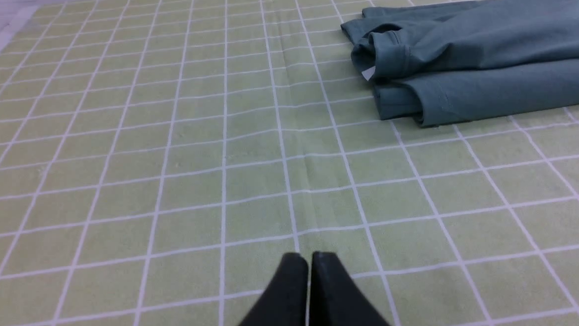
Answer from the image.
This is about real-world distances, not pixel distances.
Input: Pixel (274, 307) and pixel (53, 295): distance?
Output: Taking depth into account, pixel (274, 307) and pixel (53, 295) are 24.0 cm apart.
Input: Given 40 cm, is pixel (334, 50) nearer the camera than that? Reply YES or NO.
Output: NO
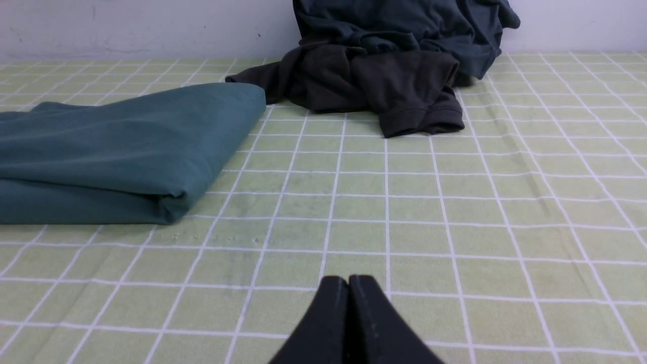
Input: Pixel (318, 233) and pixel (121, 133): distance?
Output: Taking depth into account, pixel (318, 233) and pixel (121, 133) are 21.4 cm apart.
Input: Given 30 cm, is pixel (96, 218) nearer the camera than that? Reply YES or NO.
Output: NO
